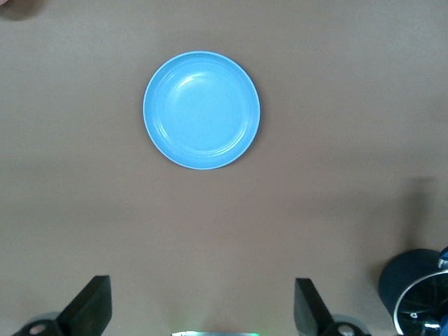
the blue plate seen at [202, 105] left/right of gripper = left
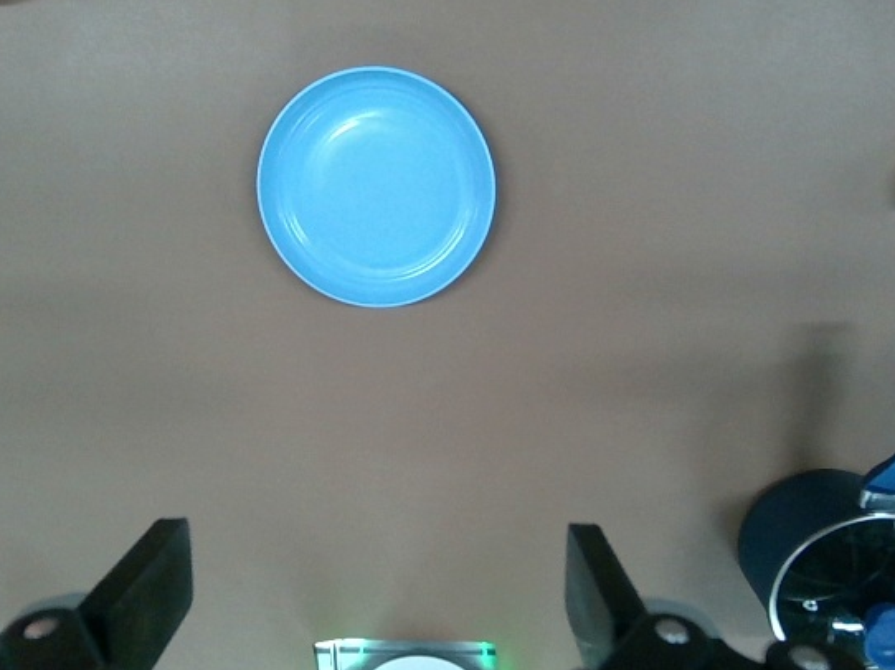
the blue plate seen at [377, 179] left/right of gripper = left
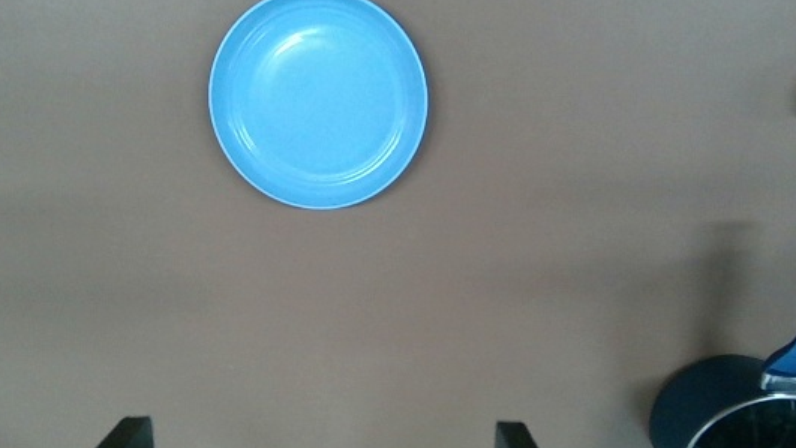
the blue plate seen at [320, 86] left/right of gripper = left
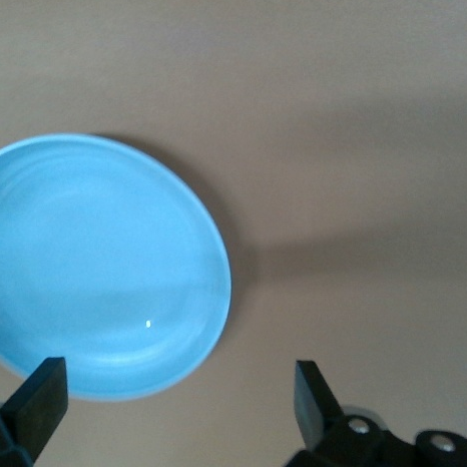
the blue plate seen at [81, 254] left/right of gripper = left
